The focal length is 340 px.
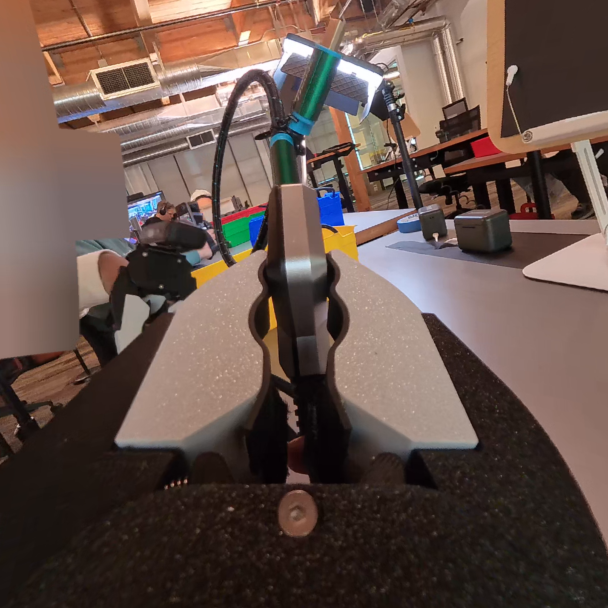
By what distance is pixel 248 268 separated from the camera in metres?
0.112

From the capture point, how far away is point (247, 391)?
0.245 feet

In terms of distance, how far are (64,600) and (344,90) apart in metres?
1.008

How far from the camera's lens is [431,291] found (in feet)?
1.550

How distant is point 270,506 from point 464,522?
28mm

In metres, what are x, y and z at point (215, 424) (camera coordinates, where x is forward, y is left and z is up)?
(0.068, 0.017, -0.023)

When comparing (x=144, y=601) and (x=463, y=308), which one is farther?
(x=463, y=308)

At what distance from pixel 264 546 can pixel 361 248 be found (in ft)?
2.696

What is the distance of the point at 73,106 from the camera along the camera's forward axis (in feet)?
12.702

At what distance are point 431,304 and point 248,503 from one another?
420 mm

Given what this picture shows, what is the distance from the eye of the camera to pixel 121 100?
3.991 metres

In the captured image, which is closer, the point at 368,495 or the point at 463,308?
the point at 368,495

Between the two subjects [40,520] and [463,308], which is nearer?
[40,520]

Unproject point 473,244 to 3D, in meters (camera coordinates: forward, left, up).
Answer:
(0.545, -0.273, 0.099)

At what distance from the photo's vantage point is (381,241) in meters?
0.828

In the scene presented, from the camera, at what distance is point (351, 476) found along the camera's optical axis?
10.3 cm

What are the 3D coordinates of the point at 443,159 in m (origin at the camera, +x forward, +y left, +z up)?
(2.414, -1.016, 1.062)

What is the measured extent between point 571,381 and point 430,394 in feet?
0.805

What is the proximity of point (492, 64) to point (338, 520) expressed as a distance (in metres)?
0.544

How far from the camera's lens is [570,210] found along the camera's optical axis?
2509mm

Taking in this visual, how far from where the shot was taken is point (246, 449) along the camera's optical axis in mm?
78
